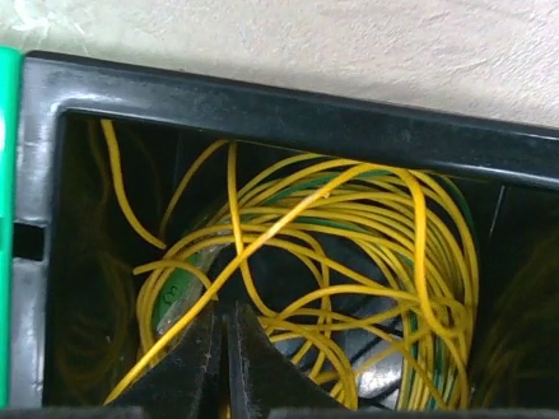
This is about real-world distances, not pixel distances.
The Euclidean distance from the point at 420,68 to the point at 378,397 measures 102 millimetres.
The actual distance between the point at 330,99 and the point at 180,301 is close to 88 millimetres.
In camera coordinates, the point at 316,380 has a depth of 173 millimetres.
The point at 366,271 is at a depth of 172 millimetres.
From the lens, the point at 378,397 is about 177 millimetres away.
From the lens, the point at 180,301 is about 159 millimetres away.
